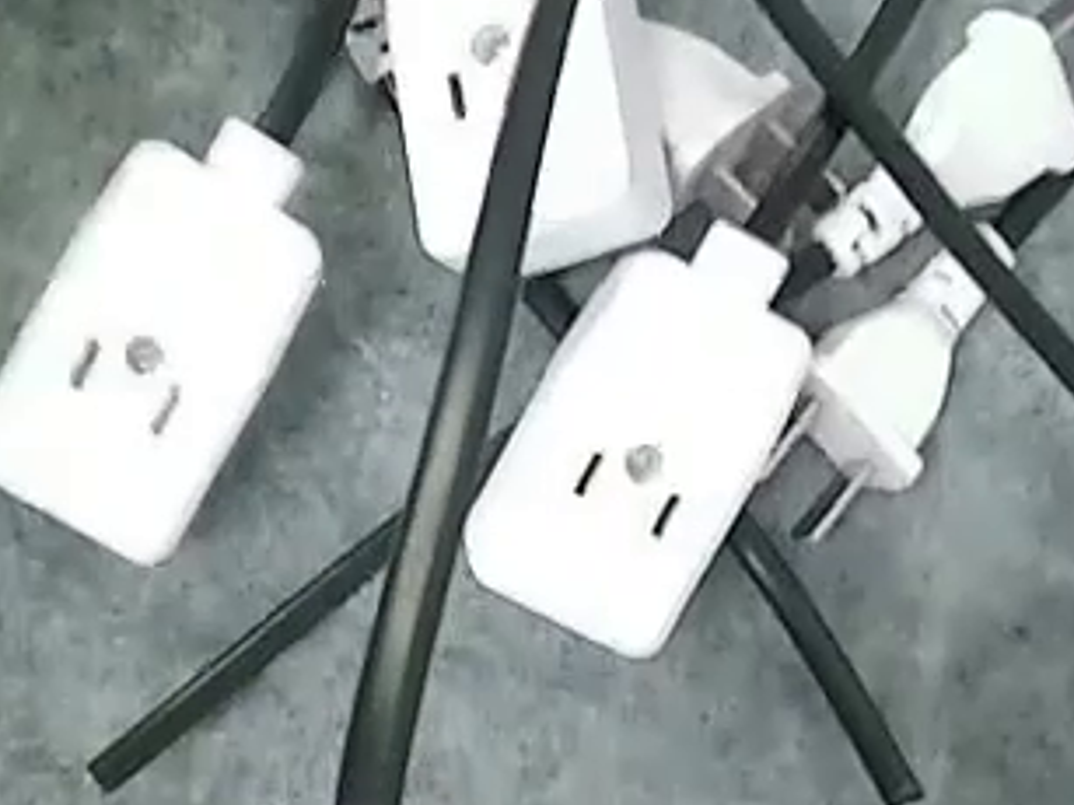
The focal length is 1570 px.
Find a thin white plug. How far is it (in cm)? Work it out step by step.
Pixel: (617, 491)
Opposite edges: (549, 617), (753, 238)
Span in the image = √((753 − 549)² + (617 − 238)²) = 430 px
Physical span ≈ 5.8 cm
Distance from the camera = focal length × physical span ÷ span in the image = 1570 × 5.8 ÷ 430 = 21.2 cm
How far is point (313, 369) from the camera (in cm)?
23.2
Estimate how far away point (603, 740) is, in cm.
24.1
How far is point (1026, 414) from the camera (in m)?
0.243
